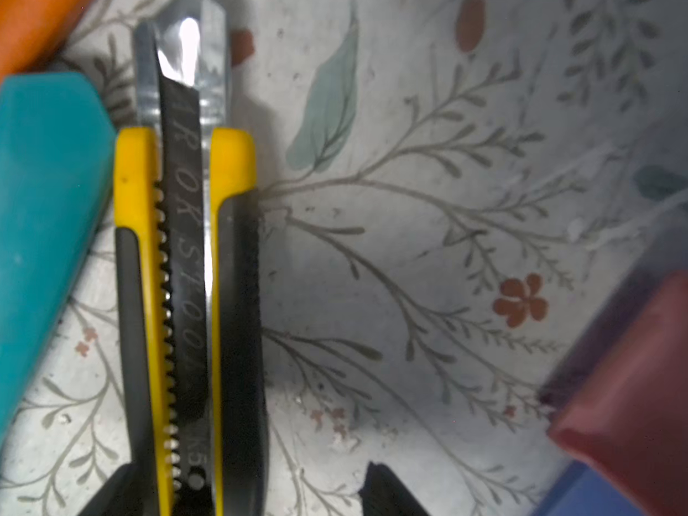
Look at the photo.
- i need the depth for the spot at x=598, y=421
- 11.2 cm
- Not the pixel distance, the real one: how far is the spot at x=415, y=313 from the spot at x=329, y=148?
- 4.6 cm
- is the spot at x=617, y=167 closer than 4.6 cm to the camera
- no
